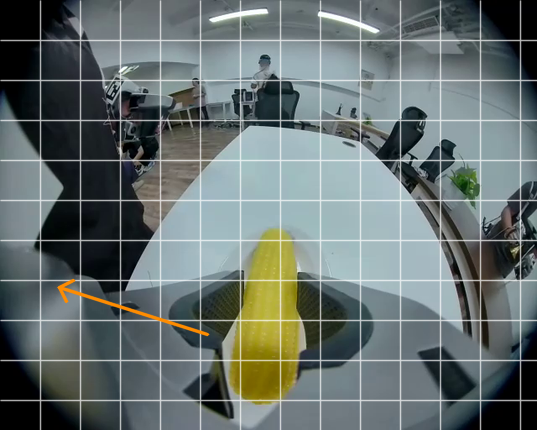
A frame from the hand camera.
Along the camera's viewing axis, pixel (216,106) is 3.4 metres out.
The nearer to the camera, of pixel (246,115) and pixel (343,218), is pixel (343,218).
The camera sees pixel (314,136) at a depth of 0.5 metres.
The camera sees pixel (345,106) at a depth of 3.0 metres.
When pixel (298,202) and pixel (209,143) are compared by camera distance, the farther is pixel (209,143).
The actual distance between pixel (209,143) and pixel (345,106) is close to 4.1 metres.
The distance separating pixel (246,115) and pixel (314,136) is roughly 3.2 metres.
